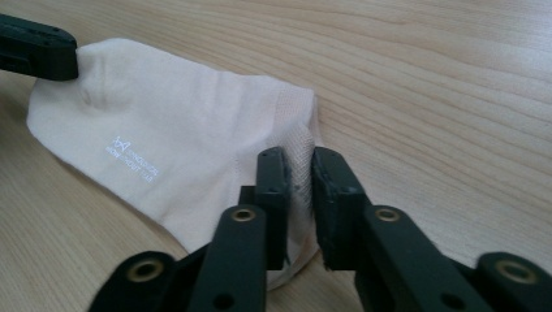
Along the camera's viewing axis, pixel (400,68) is 5.9 inches out.
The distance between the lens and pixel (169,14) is 9.1 inches.
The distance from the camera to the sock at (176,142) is 5.4 inches.
